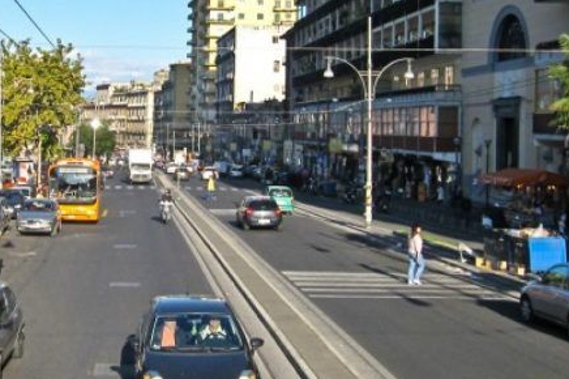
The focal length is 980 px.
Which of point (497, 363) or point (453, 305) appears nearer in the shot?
point (497, 363)

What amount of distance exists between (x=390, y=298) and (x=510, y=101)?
28592mm

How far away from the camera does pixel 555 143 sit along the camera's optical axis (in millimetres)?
44567

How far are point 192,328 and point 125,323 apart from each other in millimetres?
7272

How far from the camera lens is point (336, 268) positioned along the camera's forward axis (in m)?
30.9

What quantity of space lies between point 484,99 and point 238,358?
45.7 metres

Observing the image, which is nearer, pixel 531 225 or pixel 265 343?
pixel 265 343

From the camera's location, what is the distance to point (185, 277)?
1082 inches

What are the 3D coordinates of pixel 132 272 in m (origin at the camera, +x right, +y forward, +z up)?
(-4.48, 28.53, -2.44)

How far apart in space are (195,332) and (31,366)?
3.88m

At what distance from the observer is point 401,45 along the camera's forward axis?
231 feet

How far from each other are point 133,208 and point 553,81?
27.4 metres

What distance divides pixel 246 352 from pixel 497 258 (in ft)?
67.8

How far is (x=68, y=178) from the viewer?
48134 millimetres

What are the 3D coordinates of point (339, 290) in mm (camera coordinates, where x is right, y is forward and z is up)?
(1449, 25690, -2652)

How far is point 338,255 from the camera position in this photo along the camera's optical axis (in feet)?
115

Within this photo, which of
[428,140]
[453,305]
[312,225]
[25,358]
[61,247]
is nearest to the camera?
[25,358]

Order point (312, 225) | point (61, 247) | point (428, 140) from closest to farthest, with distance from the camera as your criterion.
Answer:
point (61, 247) → point (312, 225) → point (428, 140)

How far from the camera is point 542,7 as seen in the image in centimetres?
4727

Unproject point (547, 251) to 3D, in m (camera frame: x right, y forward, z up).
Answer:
(7.90, 29.95, -1.87)

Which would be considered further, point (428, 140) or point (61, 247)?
point (428, 140)

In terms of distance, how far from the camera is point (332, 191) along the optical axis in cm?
7849

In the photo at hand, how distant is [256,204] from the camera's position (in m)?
44.8
